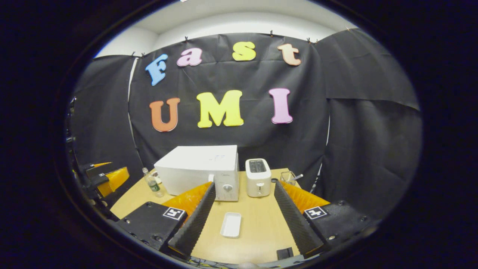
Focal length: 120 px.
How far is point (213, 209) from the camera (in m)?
0.492
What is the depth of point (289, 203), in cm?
8.5
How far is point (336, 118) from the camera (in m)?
0.745
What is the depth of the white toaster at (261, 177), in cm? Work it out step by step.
Real size: about 12.2 cm
Opposite edges: (246, 178), (271, 177)
Apparent size = sqrt((271 - 246)^2 + (178 - 177)^2) = 25 px
Distance from the camera = focal length * real size / apparent size = 120 * 12.2 / 25 = 58.6 cm
